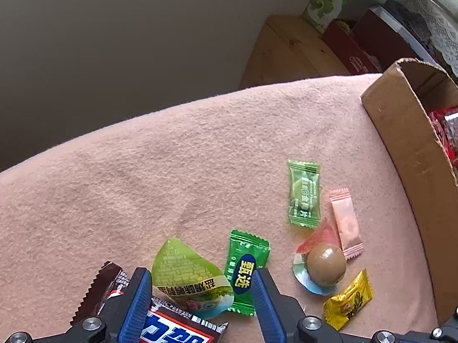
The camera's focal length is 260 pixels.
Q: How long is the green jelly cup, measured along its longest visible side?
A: 1.8 inches
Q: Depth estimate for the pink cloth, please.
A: 5.6 inches
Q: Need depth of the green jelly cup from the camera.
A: 4.6 inches
